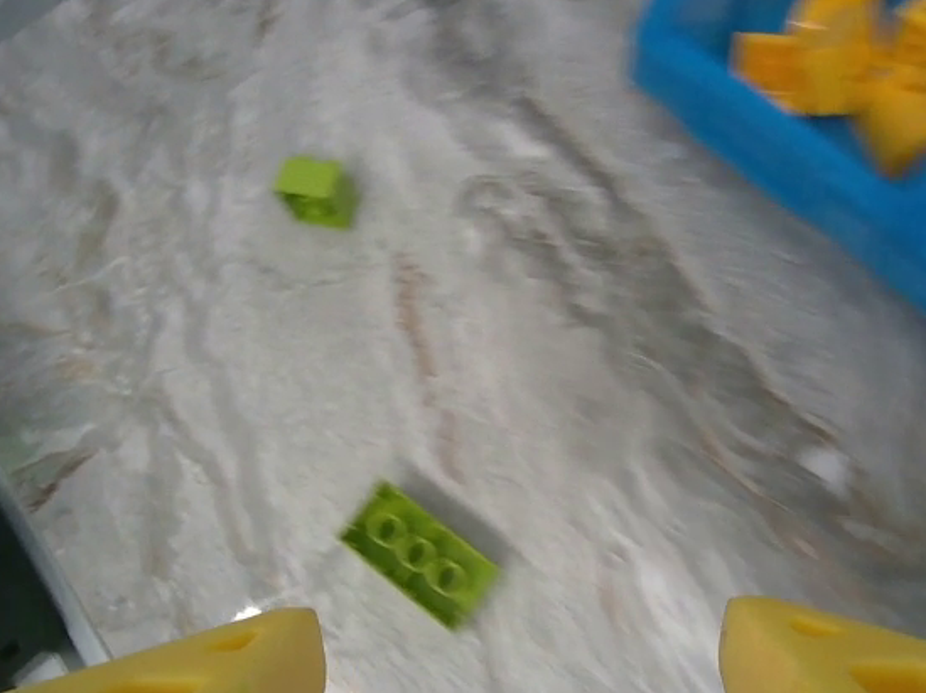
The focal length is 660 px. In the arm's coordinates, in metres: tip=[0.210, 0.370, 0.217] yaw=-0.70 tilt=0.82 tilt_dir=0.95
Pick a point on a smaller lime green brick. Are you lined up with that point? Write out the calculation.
Smaller lime green brick: at (314, 188)
Where the gripper would land if lowered straight down: (564, 639)
Offset right in the image ≈ -0.111 m
Offset up in the image ≈ 0.208 m
Image right, in the arm's axes = (cos(yaw), sin(yaw)) = (cos(-0.70), sin(-0.70)) = (0.765, -0.644)
Image up, in the arm's axes = (-sin(yaw), cos(yaw)) = (0.644, 0.765)
Move = offset right × image right + offset up × image up = -0.111 × (0.765, -0.644) + 0.208 × (0.644, 0.765) = (0.049, 0.231) m
Target = tip + move = (0.210, 0.370) + (0.049, 0.231) = (0.259, 0.601) m
Distance to move = √(0.049² + 0.231²) = 0.236 m
Lined up (within 0.02 m)? 0.236 ≥ 0.02, so no
